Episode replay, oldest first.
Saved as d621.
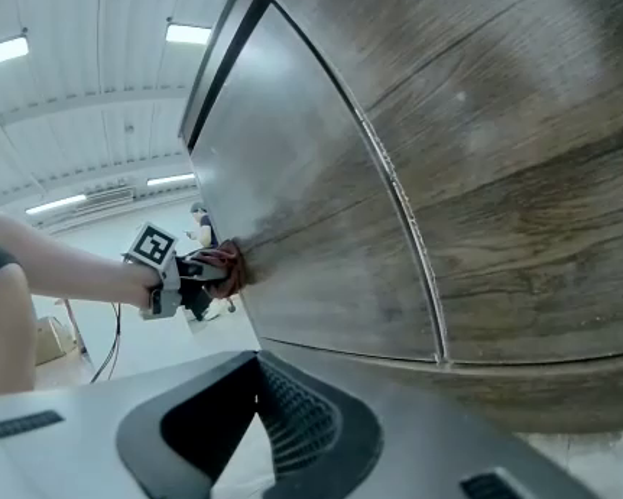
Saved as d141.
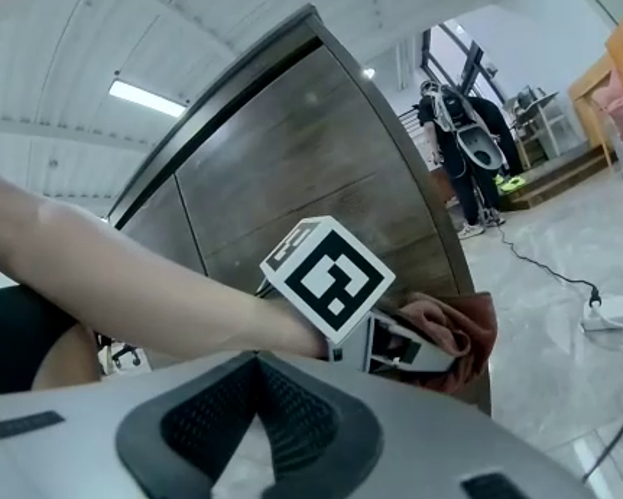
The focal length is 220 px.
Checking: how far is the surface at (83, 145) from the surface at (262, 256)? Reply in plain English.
The distance of the surface at (83, 145) from the surface at (262, 256) is about 3338 millimetres.

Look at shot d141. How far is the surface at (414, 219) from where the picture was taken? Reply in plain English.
Measured from the camera, the surface at (414, 219) is 257 millimetres away.

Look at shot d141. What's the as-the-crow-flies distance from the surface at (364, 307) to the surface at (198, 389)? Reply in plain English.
As the crow flies, the surface at (364, 307) to the surface at (198, 389) is 115 millimetres.

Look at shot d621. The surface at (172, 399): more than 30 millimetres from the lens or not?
Yes

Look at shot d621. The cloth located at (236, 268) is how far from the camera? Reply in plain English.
The picture puts the cloth located at (236, 268) at a depth of 409 millimetres.

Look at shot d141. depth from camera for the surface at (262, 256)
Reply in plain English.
In camera coordinates, the surface at (262, 256) has a depth of 335 millimetres.

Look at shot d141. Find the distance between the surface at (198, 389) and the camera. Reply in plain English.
The estimated depth of the surface at (198, 389) from the camera is 64 millimetres.

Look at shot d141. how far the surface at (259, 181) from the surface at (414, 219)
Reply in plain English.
The surface at (414, 219) lies at a distance from the surface at (259, 181) of about 223 millimetres.

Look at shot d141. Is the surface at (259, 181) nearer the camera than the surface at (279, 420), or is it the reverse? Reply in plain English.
Between the surface at (259, 181) and the surface at (279, 420), the one that comes first in depth is the surface at (279, 420).

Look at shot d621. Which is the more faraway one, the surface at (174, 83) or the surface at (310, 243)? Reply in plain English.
Between the surface at (174, 83) and the surface at (310, 243), the one lying at greater depth is the surface at (174, 83).

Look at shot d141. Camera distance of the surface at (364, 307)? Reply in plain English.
From the lens, the surface at (364, 307) is about 149 millimetres away.

